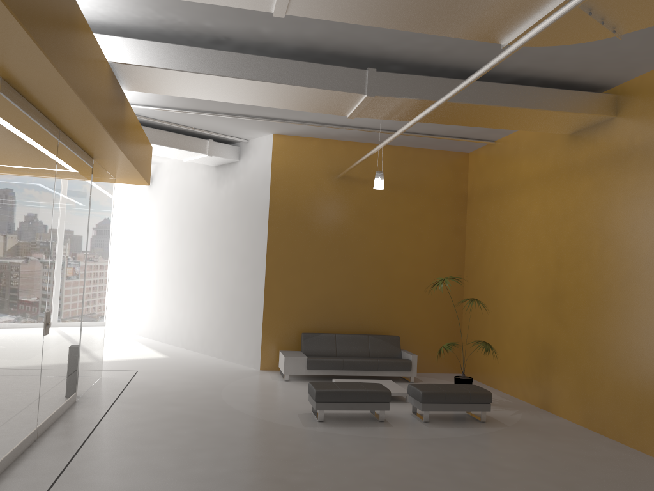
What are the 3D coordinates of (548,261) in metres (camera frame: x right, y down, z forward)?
(3.38, 0.24, 8.64)

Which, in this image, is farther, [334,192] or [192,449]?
[334,192]

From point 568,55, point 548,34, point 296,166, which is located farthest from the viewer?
point 296,166

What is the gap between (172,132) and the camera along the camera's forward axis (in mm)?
11139

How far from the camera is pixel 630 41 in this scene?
6007 millimetres

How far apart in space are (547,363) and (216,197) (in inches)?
292

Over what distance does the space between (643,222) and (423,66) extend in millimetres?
3247

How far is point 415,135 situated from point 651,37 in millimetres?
4718

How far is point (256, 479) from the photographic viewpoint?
5116mm

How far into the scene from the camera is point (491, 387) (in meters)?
10.1

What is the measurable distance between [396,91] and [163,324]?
30.6ft

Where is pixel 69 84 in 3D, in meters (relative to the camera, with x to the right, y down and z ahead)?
(-2.06, -1.29, 4.54)

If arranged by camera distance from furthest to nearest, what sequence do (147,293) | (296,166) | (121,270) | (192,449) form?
(121,270) > (147,293) > (296,166) > (192,449)

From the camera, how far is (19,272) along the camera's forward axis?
16.8 ft

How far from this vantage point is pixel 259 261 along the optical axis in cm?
1091

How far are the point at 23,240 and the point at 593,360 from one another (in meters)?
6.90

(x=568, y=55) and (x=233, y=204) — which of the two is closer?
(x=568, y=55)

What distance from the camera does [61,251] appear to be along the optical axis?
6.49 metres

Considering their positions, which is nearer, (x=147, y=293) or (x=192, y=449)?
(x=192, y=449)

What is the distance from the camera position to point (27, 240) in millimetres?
5285

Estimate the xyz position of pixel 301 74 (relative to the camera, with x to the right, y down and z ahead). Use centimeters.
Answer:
(-30, -197, 655)

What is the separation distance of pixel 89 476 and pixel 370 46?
525 centimetres

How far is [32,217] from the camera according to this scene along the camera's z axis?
17.7ft
